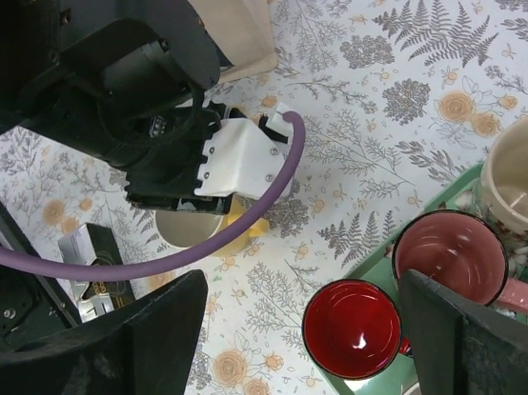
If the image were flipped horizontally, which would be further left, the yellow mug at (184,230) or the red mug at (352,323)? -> the red mug
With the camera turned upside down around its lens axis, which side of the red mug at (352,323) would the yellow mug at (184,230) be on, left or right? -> right
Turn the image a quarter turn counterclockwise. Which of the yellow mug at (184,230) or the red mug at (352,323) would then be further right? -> the red mug
